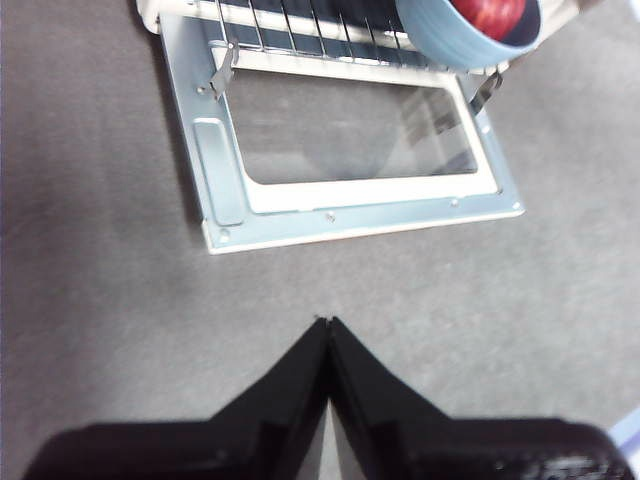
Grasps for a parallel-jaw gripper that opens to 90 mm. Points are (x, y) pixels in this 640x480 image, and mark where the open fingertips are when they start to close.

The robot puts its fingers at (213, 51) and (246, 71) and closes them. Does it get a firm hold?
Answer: Yes

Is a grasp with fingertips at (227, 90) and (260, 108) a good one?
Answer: No

